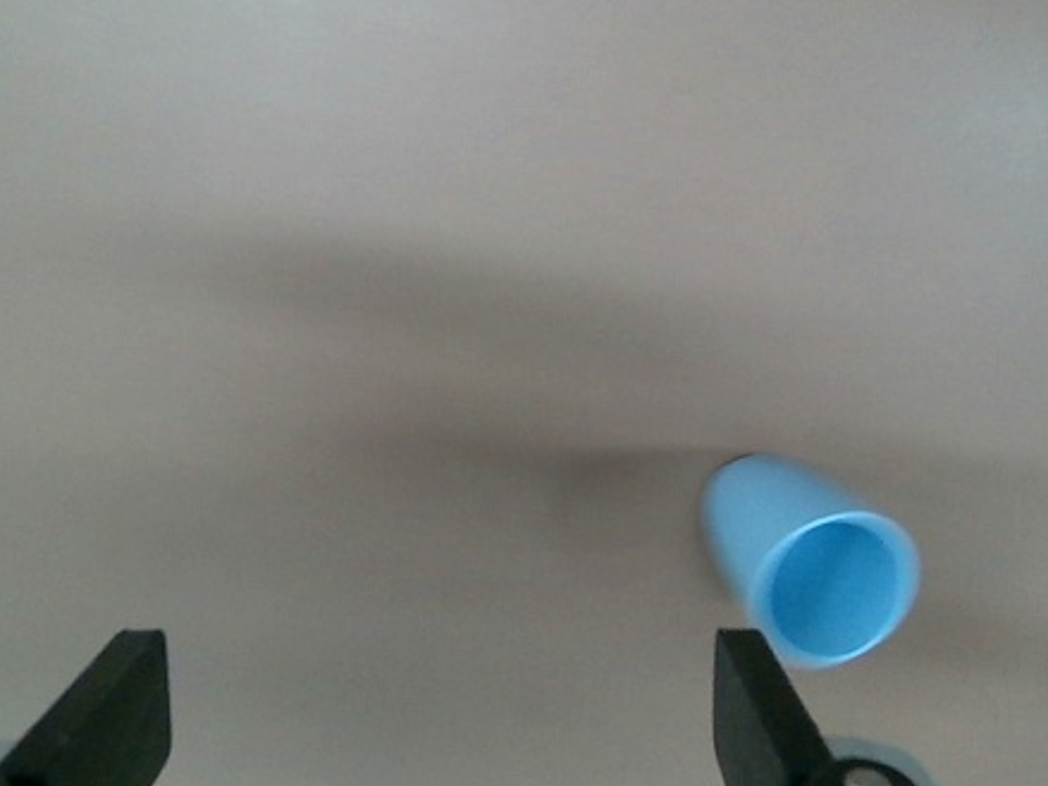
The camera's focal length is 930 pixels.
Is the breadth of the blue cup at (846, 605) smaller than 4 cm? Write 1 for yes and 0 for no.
0
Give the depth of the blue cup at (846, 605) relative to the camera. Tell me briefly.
Looking through the camera, the blue cup at (846, 605) is about 47.1 cm away.
